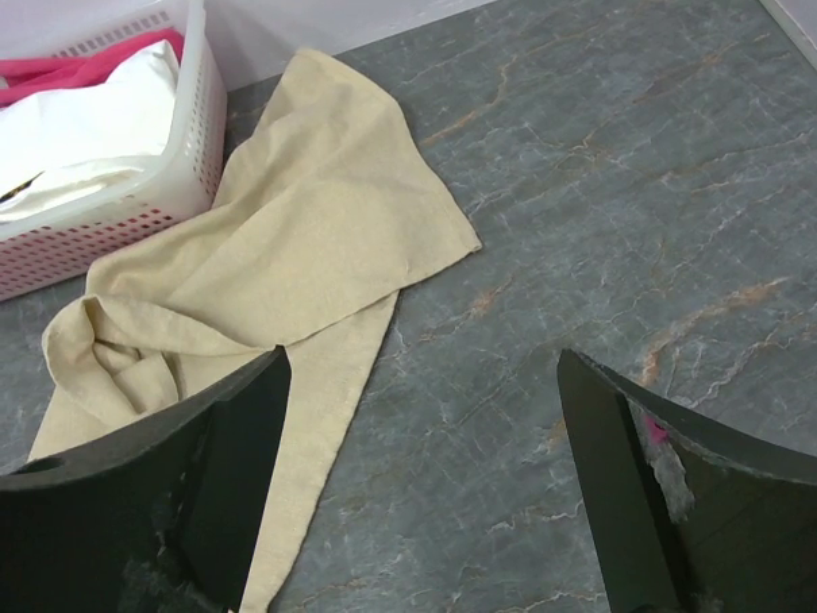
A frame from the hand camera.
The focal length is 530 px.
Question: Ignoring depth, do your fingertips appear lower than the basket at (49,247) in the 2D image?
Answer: Yep.

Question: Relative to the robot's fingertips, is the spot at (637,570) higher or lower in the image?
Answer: The spot at (637,570) is lower in the image.

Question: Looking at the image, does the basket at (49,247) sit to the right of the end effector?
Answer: nope

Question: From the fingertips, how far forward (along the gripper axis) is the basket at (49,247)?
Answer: Moving straight along its axis, the tool tip reaches the level of the basket at (49,247) after 216 mm.

